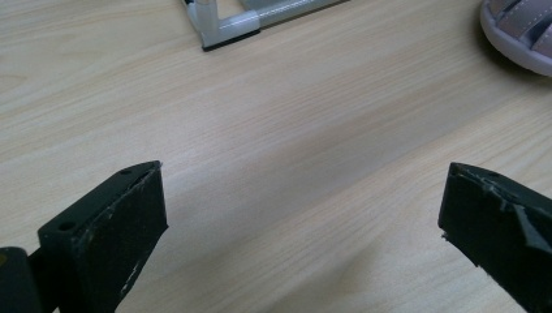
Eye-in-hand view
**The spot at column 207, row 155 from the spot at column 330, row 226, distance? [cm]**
The straight-line distance between the spot at column 207, row 155 and the spot at column 330, row 226 is 6.7 cm.

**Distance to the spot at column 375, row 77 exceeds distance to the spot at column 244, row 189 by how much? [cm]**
The spot at column 375, row 77 is farther from the camera than the spot at column 244, row 189 by 3.2 cm.

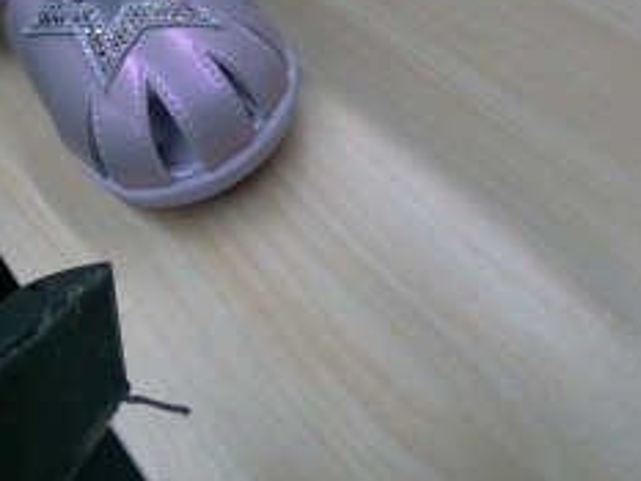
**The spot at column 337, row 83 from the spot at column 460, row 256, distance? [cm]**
The straight-line distance between the spot at column 337, row 83 and the spot at column 460, row 256 is 7.3 cm.

